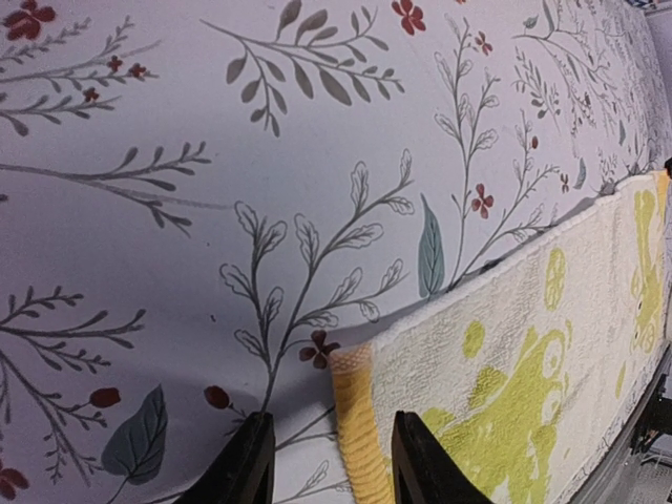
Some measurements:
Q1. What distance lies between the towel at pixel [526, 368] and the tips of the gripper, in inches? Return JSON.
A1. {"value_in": 4.6}

